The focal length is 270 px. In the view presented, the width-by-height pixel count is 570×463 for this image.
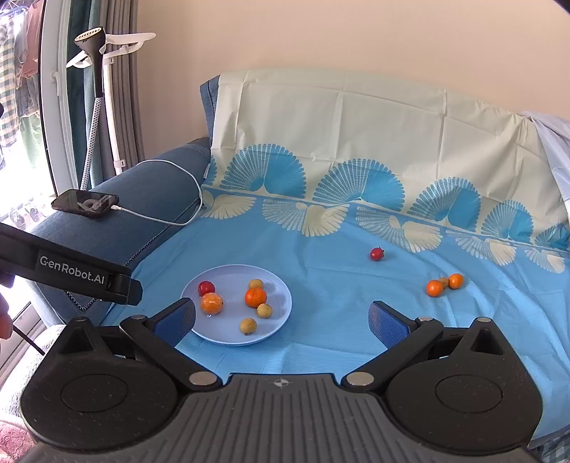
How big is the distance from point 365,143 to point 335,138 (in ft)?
0.30

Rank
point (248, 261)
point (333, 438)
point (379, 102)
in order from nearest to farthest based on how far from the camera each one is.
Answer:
1. point (333, 438)
2. point (248, 261)
3. point (379, 102)

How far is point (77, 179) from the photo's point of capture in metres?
0.85

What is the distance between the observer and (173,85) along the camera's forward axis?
897 mm

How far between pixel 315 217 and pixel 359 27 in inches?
26.46

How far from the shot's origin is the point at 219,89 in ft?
2.44

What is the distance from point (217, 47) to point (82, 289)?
39.82 inches

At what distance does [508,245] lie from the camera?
0.63m

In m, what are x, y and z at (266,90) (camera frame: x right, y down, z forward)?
(-0.050, -0.442, 0.707)

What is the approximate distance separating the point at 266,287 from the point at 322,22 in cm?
85.6

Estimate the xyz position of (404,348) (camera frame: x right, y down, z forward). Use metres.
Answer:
(0.037, 0.033, 0.071)

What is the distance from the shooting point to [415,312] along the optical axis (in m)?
0.45

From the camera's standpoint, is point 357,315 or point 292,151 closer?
point 357,315

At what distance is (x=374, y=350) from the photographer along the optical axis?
0.38 m

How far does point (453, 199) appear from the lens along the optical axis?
2.170ft

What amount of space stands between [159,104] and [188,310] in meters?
1.14

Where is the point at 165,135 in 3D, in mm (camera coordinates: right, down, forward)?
(-515, -452, 1027)

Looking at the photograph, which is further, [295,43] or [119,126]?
[119,126]

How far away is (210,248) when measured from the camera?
1.981 feet

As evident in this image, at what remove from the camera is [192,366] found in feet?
0.20

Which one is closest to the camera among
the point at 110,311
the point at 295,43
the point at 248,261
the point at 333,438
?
the point at 333,438

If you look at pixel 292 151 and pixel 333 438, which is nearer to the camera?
pixel 333 438

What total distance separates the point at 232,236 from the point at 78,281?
545mm
